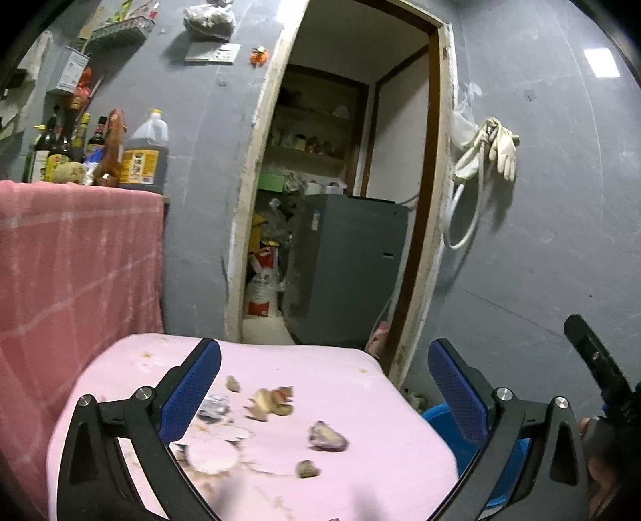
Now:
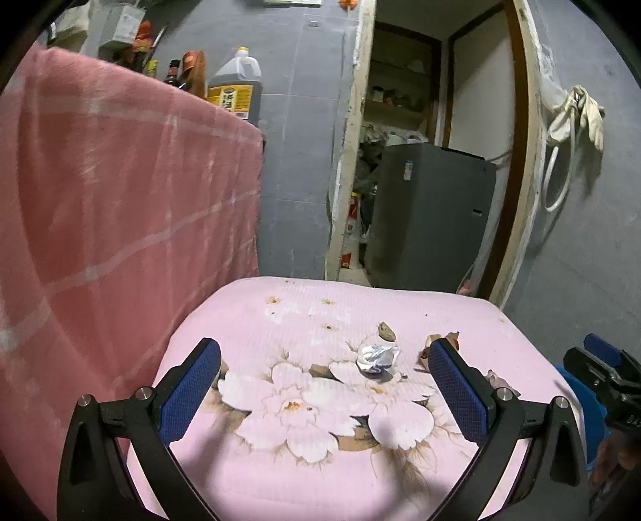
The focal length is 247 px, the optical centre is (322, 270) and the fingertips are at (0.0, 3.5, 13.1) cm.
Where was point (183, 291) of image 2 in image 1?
[87, 344]
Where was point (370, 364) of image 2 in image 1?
[206, 409]
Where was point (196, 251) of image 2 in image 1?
[96, 312]
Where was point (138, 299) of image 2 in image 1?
[52, 349]
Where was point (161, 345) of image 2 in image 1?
[71, 383]
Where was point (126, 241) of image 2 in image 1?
[41, 308]
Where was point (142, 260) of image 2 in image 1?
[52, 321]
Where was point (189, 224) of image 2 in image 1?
[88, 291]
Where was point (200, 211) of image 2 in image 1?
[97, 279]
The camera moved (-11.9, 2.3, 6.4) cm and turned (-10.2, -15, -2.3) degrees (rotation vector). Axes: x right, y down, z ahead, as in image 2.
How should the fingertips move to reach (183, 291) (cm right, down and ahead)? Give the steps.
In image 1: (87, 344)
Lens distortion: too large to triangulate
Depth ~ 26.1 cm
Right of the camera ~ -16.6 cm
Down from the camera ~ 2.6 cm
From the fingertips = (right, down, depth) - fingertips = (-16.6, 2.6, 26.1) - (0.0, 3.5, 13.1) = (-16.6, -0.9, 13.0) cm
Between the fingers? no
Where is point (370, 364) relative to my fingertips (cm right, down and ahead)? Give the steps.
In image 1: (206, 409)
Lens distortion: too large to triangulate
Depth ~ 21.3 cm
Right of the camera ~ 4.5 cm
Down from the camera ~ 8.7 cm
From the fingertips = (right, down, depth) - fingertips = (4.5, 8.7, 21.3) - (0.0, 3.5, 13.1) = (4.5, 5.2, 8.2) cm
Between the fingers? no
